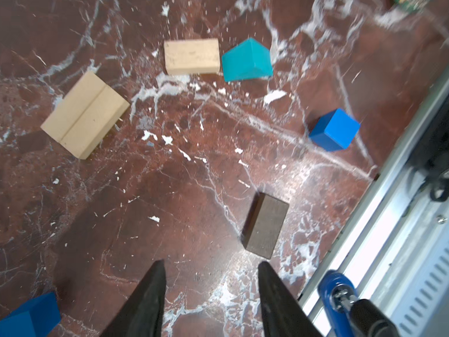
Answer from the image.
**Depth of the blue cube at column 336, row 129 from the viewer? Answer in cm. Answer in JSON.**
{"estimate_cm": 20.2}

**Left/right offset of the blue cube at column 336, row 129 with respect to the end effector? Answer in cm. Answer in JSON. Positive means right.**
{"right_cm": 12.9}

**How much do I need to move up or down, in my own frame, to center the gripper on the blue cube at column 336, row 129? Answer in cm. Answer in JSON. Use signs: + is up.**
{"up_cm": 2.5}

